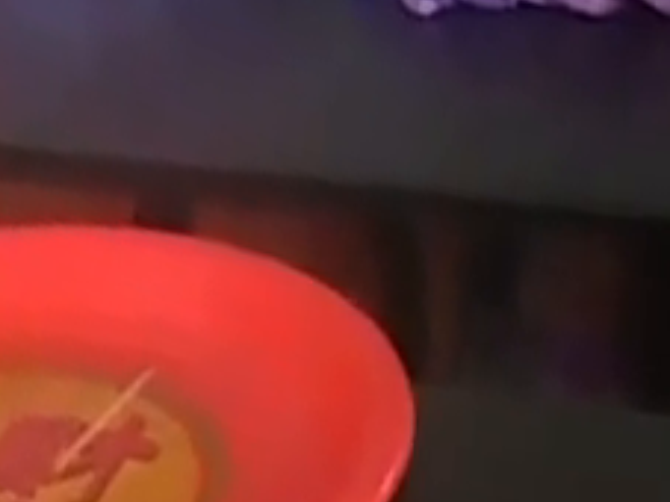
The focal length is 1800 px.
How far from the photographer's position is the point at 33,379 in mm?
547

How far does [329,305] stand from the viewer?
0.54m

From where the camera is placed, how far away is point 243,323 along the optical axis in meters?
0.55

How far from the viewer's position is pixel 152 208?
731 mm

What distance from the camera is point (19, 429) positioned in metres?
0.52

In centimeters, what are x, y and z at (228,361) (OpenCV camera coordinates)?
(-3.2, 3.3, 55.0)

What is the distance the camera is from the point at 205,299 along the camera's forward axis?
566 mm

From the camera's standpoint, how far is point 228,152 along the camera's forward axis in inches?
36.01

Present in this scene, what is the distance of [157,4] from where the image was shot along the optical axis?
2.933 ft

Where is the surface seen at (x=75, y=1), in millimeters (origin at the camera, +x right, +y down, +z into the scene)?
(-126, -121, 892)

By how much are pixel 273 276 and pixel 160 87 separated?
36.4cm

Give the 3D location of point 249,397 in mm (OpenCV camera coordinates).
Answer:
(-25, 43, 541)

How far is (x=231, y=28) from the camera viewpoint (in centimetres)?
90.2
